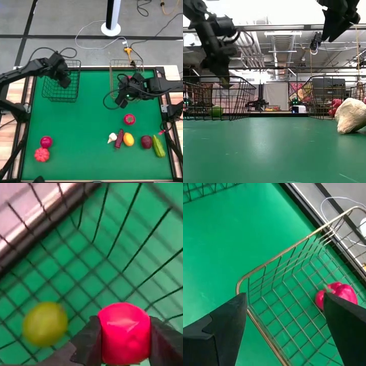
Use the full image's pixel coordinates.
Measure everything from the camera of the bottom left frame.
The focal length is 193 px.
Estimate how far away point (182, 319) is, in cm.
24.3
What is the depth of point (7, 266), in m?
0.232
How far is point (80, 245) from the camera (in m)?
0.251
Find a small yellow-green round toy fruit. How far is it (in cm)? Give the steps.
Position in the image: (44, 323)
Edge pixels: (45, 301), (45, 347)
Span in pixels = 347 − 301 = 46 px
True span ≈ 4.9 cm
Distance = focal length × true span ÷ span in pixels = 193 × 4.9 ÷ 46 = 20.6 cm
